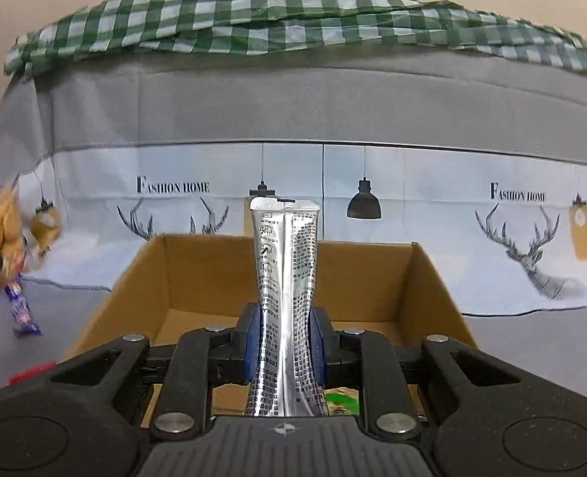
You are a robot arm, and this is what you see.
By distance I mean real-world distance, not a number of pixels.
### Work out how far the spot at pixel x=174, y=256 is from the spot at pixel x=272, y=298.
30.2 cm

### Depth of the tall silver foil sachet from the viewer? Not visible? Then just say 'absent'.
13.0 cm

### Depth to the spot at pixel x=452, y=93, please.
59.0 cm

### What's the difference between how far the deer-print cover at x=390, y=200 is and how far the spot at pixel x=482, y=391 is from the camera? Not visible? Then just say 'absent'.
55.8 cm

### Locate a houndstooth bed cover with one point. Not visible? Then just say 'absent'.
absent

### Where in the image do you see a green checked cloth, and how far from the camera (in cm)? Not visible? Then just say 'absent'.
x=290, y=19, 55.8 cm

